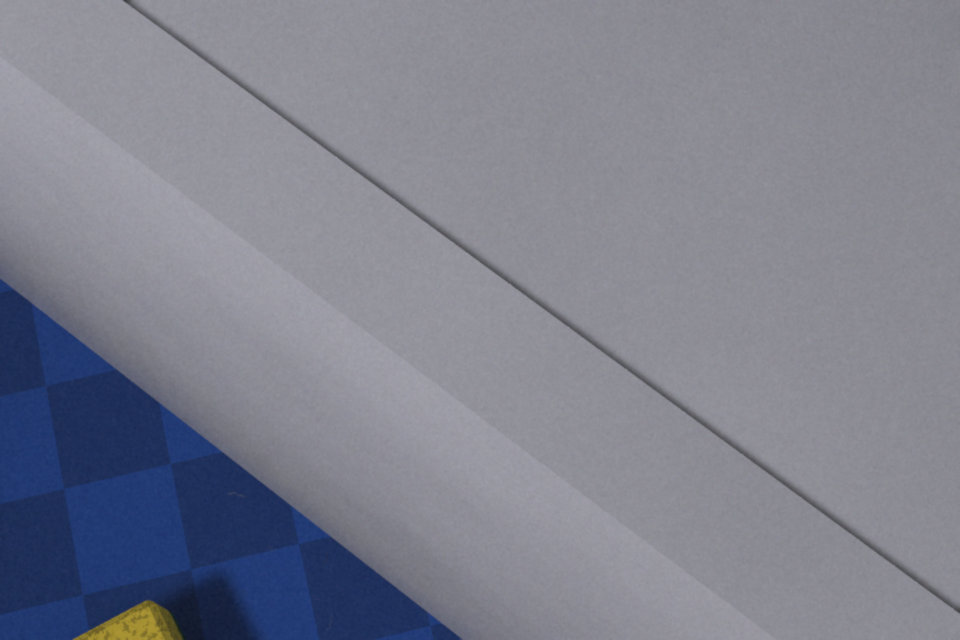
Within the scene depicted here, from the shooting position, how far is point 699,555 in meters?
0.196

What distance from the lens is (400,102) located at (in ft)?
0.694

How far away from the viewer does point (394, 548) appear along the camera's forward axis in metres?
0.424

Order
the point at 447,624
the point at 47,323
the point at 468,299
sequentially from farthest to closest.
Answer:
the point at 47,323
the point at 447,624
the point at 468,299

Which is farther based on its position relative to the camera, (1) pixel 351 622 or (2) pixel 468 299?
(1) pixel 351 622

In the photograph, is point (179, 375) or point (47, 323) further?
point (47, 323)

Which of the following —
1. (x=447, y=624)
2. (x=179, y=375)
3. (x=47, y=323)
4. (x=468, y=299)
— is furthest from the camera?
(x=47, y=323)

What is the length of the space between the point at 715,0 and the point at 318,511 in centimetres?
29.8

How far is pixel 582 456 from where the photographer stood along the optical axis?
7.85 inches

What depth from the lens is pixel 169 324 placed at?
1.115 feet

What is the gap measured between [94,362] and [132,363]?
0.235 feet

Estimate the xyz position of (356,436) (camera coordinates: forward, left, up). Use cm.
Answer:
(29.1, 2.0, -1.9)

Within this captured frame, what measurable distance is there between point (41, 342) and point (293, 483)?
0.440ft

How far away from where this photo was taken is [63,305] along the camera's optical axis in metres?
0.481

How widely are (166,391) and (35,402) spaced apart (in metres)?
0.080

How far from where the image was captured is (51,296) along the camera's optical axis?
483 millimetres

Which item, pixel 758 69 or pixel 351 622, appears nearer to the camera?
pixel 758 69

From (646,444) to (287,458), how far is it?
22.4 cm

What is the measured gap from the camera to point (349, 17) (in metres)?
0.214

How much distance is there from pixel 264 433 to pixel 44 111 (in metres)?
0.181

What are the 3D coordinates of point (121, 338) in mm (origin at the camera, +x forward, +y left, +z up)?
(444, 89, -5)

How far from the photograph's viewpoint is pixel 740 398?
201mm

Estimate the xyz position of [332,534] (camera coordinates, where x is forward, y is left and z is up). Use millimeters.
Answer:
(529, 44, -63)
